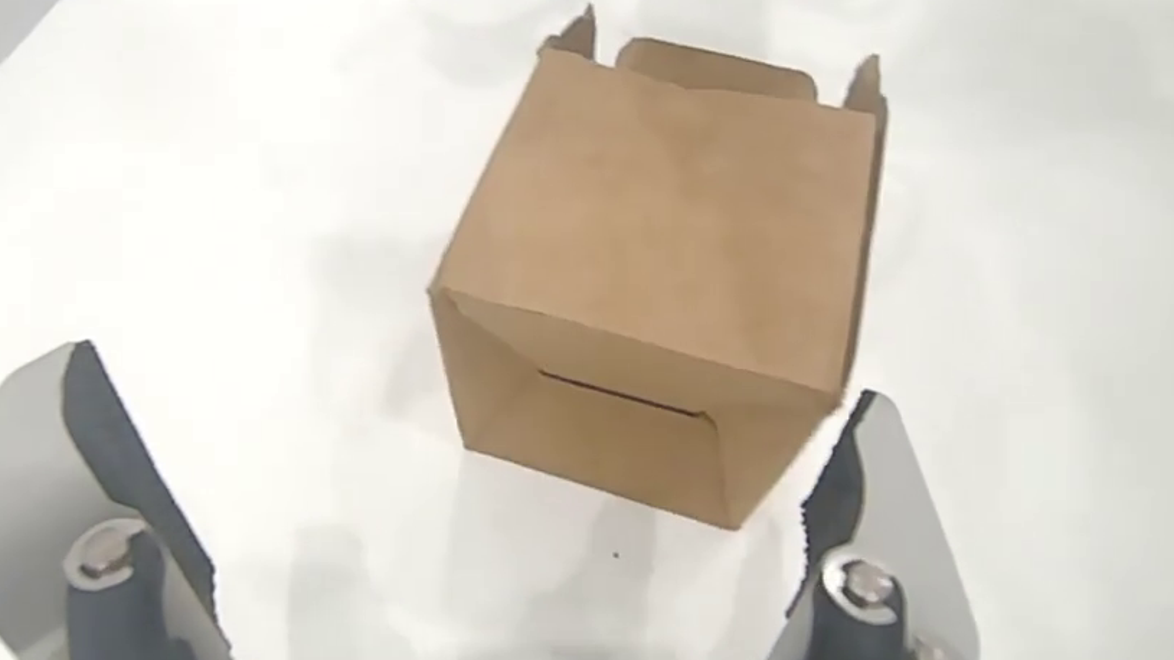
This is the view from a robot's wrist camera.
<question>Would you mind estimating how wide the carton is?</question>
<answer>8.1 cm</answer>
